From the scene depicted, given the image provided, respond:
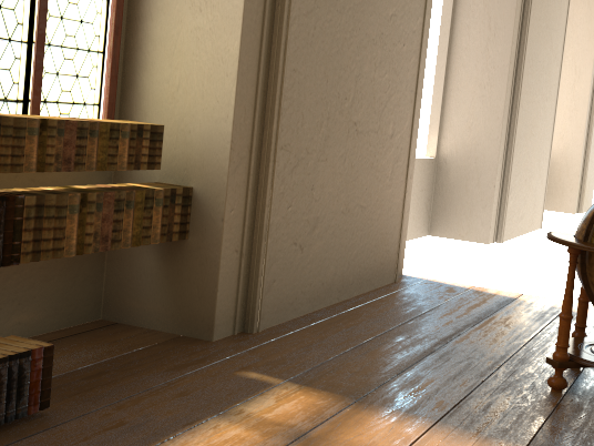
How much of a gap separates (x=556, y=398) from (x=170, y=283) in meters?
2.72

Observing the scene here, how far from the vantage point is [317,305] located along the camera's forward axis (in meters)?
8.16

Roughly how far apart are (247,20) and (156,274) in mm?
1855

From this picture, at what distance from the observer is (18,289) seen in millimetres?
6310

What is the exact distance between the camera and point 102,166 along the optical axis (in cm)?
581

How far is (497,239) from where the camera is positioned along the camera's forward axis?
14260 mm

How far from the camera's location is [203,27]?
6659 millimetres

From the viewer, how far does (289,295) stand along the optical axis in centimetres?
762

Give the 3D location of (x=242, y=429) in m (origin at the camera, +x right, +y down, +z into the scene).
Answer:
(-0.27, 1.04, 5.01)

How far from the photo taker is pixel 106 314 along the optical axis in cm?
713

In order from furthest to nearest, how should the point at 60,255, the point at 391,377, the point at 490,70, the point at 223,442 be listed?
the point at 490,70 → the point at 391,377 → the point at 60,255 → the point at 223,442

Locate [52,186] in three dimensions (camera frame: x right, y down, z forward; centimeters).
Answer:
(-142, -21, 587)

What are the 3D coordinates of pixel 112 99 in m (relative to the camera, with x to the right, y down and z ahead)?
(-1.24, -0.84, 6.78)

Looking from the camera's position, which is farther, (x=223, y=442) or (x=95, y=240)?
(x=95, y=240)

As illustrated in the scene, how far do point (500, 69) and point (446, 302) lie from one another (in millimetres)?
5653

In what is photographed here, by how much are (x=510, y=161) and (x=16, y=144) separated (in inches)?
396

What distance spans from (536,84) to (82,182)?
9988 mm

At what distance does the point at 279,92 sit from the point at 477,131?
7.42m

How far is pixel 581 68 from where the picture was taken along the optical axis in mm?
20777

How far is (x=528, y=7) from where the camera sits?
13869 mm

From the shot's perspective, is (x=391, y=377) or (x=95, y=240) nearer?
(x=95, y=240)

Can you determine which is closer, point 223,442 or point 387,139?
point 223,442

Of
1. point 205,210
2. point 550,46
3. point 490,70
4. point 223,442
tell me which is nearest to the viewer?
point 223,442
